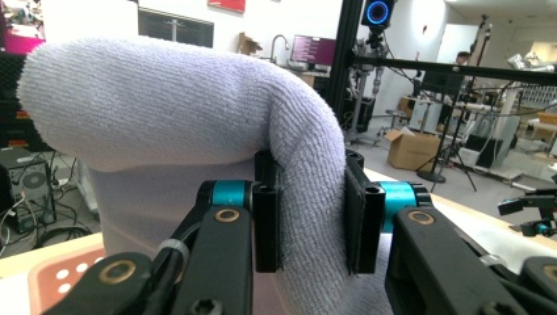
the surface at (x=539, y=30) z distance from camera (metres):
4.1
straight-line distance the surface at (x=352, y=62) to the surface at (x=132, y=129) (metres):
1.6
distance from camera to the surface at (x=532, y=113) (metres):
3.0
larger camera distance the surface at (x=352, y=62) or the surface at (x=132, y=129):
surface at (x=352, y=62)
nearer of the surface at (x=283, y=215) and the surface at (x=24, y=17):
surface at (x=283, y=215)
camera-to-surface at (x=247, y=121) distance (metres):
0.1
